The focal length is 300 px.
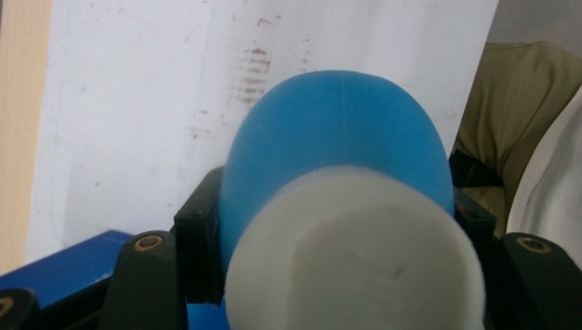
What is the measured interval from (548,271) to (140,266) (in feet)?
0.279

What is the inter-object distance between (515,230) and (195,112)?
17.89 inches

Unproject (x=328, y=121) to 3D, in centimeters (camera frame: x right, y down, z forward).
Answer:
(0.9, -1.1, 7.6)

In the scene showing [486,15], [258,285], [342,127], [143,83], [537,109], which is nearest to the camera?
[258,285]

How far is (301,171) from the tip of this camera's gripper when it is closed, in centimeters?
4.4

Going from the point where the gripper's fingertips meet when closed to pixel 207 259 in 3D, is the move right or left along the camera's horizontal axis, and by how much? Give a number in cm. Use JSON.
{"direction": "left", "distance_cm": 3.1}

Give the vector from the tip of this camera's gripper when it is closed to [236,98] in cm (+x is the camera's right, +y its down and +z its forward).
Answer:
(-7.4, -8.7, 23.8)

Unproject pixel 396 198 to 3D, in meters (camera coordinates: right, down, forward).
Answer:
(0.020, 0.006, 0.056)

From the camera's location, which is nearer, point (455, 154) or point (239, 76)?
point (239, 76)

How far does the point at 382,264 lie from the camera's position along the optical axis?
2.10 inches

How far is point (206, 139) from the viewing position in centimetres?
36.2

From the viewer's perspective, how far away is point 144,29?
1.165 ft

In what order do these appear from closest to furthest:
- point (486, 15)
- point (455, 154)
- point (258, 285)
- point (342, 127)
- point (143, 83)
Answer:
point (258, 285) → point (342, 127) → point (486, 15) → point (143, 83) → point (455, 154)

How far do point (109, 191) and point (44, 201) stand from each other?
0.320 ft

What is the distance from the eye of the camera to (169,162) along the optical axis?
0.371m

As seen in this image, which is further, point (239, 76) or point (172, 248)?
point (239, 76)

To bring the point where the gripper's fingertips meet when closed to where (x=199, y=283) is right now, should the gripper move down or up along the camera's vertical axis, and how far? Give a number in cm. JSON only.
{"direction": "down", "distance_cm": 2.3}

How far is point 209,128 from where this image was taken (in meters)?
0.359

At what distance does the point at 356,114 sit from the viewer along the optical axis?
0.077 metres

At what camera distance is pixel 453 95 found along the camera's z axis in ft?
1.058

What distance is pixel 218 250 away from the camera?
0.255 feet

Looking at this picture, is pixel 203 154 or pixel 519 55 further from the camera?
pixel 519 55

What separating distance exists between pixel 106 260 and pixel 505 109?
0.536 metres

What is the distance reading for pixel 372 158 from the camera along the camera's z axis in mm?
72

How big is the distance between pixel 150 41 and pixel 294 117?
13.93 inches

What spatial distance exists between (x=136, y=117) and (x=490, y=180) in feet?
1.811

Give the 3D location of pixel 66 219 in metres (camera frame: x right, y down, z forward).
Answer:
(-0.303, 0.072, 0.397)
